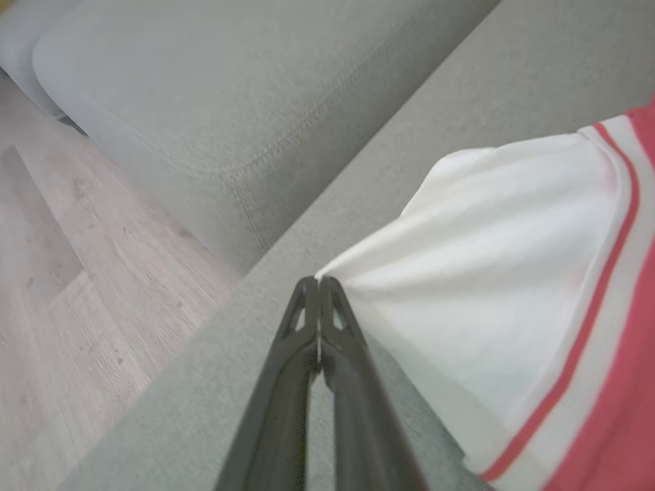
Operator: Need the closer of the side cushion at pixel (x=209, y=103) and the grey sofa seat at pixel (x=428, y=103) to the camera. Answer in a sentence.
Robot: In the depth comparison of the side cushion at pixel (x=209, y=103) and the grey sofa seat at pixel (x=428, y=103), the closer one is the grey sofa seat.
Operator: Need the closer of the surface at (x=96, y=387) and the surface at (x=475, y=56) to the camera. Answer in a sentence.
Robot: In the depth comparison of the surface at (x=96, y=387) and the surface at (x=475, y=56), the closer one is the surface at (x=475, y=56).
Operator: Need the closer of the surface at (x=59, y=89) and the surface at (x=202, y=393) to the camera. Answer in a sentence.
Robot: In the depth comparison of the surface at (x=59, y=89) and the surface at (x=202, y=393), the closer one is the surface at (x=202, y=393).
